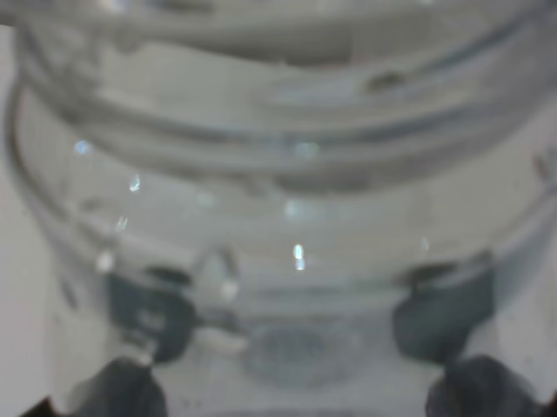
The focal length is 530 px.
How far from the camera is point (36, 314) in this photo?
0.190 m

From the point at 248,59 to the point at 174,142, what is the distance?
0.199 feet

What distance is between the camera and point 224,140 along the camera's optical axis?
249 millimetres

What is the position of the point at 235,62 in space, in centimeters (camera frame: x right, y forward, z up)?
(-2.3, 26.9, 7.5)

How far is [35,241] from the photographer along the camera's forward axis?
20.9 cm

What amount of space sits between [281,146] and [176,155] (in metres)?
0.049

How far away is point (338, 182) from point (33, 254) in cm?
13.0

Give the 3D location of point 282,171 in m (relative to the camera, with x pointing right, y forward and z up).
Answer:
(0.001, 0.241, 0.017)

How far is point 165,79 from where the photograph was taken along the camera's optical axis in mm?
263

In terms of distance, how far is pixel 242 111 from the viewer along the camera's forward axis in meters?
0.258

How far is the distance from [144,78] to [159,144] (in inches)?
1.60

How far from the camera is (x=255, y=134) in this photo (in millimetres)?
252

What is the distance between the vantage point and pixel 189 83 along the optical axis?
26.3 cm

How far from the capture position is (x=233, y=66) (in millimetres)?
268

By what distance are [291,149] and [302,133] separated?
1.2cm

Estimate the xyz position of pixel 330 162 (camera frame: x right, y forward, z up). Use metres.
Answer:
(0.023, 0.246, 0.022)

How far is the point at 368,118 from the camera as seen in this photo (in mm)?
262
